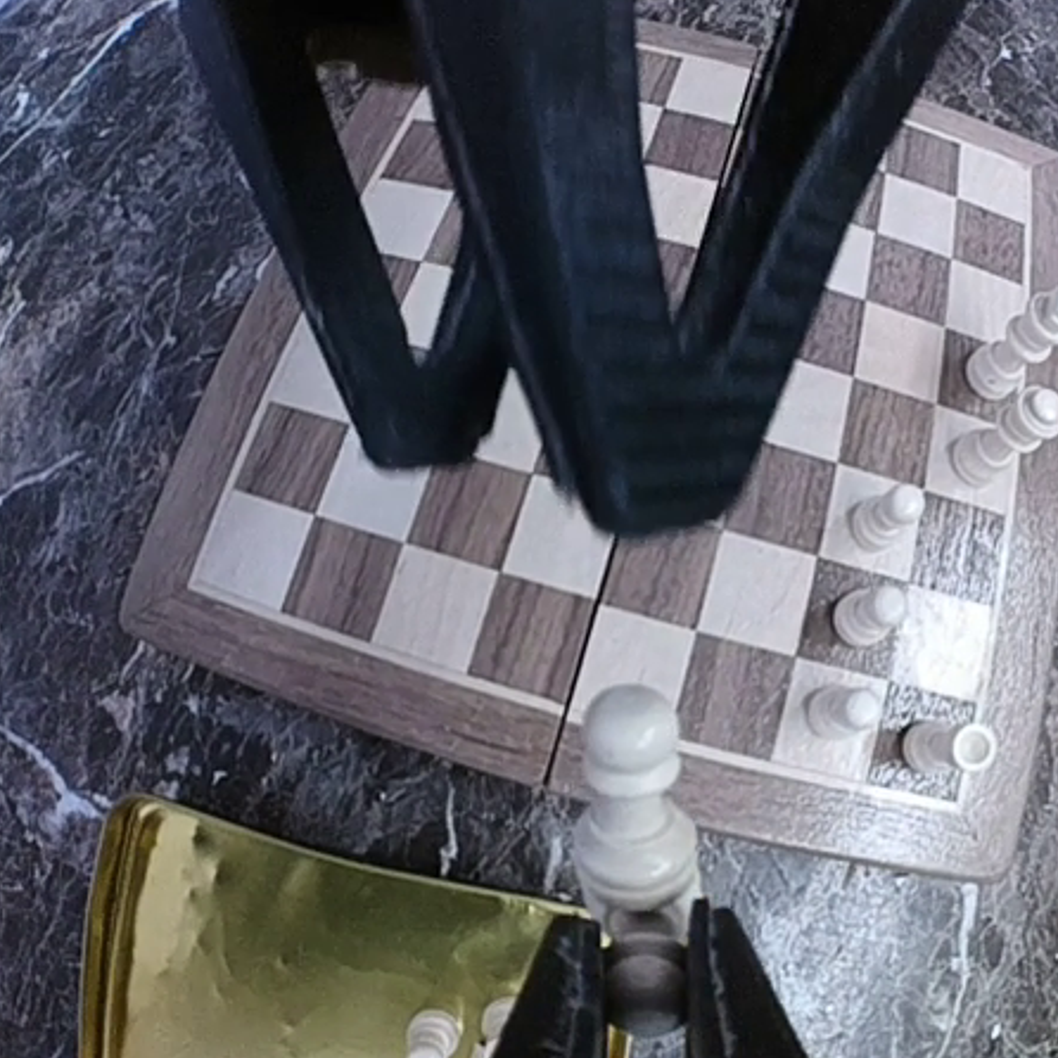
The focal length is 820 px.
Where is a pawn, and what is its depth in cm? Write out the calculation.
Location: (876, 523)
Edges: (853, 535), (923, 500)
Span in pixels = √((923 - 853)² + (535 - 500)²) = 78 px
True span ≈ 2.3 cm
Depth = focal length · true span / span in pixels = 820 · 2.3 / 78 = 24.2 cm
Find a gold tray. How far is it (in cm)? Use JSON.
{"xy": [250, 954], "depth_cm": 21.4}
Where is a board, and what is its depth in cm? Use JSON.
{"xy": [449, 610], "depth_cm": 22.6}
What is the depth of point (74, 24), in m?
0.326
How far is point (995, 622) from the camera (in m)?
0.233
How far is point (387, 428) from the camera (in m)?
0.101
